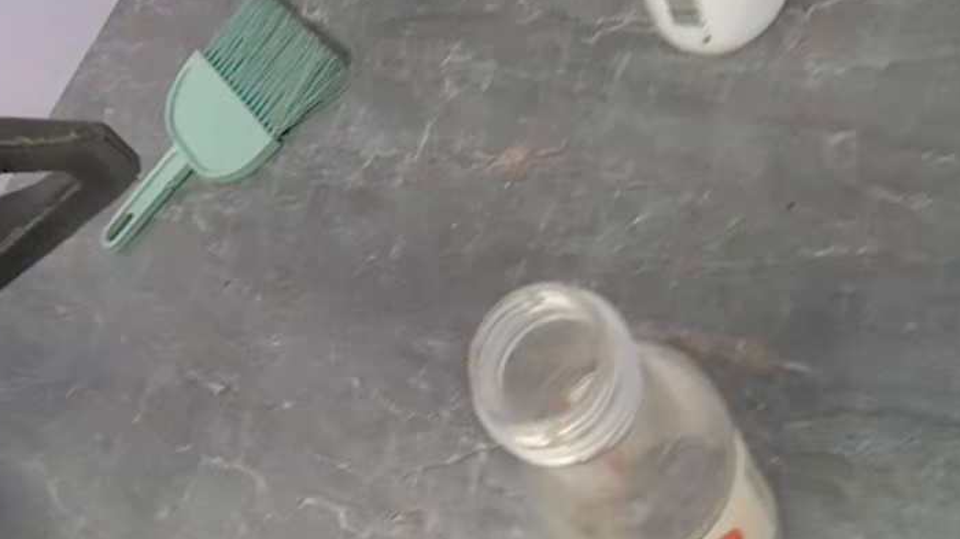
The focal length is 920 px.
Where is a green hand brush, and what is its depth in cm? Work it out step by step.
Position in the image: (272, 72)
Opposite edges: (104, 240), (307, 27)
Apparent size = √((307 - 104)² + (240 - 27)²) = 294 px
True size ≈ 18.9 cm
Depth = focal length × true size / apparent size = 920 × 18.9 / 294 = 59.1 cm
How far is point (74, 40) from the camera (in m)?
0.747
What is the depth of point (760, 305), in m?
0.399
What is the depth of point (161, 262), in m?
0.594
